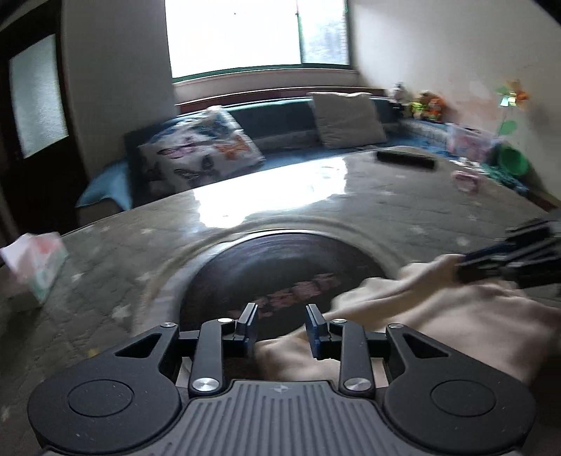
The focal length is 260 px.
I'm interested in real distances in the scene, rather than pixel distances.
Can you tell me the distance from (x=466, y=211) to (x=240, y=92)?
237.4 centimetres

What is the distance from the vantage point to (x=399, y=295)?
20.9 cm

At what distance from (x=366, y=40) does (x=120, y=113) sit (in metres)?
2.584

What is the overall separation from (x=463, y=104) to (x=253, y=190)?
2167 millimetres

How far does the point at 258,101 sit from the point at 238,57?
76.4cm

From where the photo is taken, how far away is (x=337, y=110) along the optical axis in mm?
1776

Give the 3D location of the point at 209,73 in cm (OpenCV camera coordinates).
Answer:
(-70.2, -166.1, 203.4)

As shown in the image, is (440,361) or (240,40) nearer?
(440,361)

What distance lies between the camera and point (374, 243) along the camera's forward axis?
1.021ft

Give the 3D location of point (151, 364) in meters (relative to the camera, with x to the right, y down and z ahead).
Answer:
(-0.039, 0.035, 0.065)

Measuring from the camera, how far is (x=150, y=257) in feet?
1.042

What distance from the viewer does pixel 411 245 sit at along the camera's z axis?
301mm

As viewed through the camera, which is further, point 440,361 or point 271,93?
point 271,93

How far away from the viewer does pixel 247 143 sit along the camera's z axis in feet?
4.926

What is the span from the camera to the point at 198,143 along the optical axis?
135.0 cm

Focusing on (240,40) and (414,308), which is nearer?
(414,308)

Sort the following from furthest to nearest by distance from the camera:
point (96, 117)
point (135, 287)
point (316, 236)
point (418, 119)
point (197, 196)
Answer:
1. point (418, 119)
2. point (96, 117)
3. point (197, 196)
4. point (316, 236)
5. point (135, 287)

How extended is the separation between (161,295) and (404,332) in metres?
0.251

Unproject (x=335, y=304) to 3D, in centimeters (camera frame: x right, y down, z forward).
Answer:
(4.9, 5.4, 24.0)

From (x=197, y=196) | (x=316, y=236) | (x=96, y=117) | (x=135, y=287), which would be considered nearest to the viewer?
(x=135, y=287)

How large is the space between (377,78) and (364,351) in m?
3.048

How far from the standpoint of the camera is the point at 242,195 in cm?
44.8

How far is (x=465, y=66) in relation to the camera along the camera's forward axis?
1.321 metres
